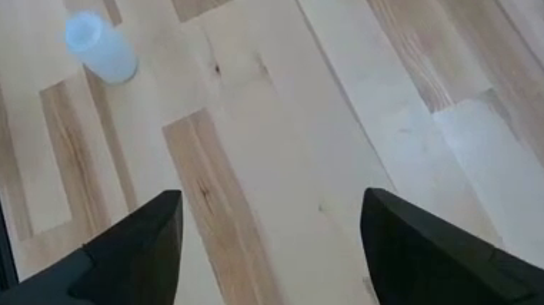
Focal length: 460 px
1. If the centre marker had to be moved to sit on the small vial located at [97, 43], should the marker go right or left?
left
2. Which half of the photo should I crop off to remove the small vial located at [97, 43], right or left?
left
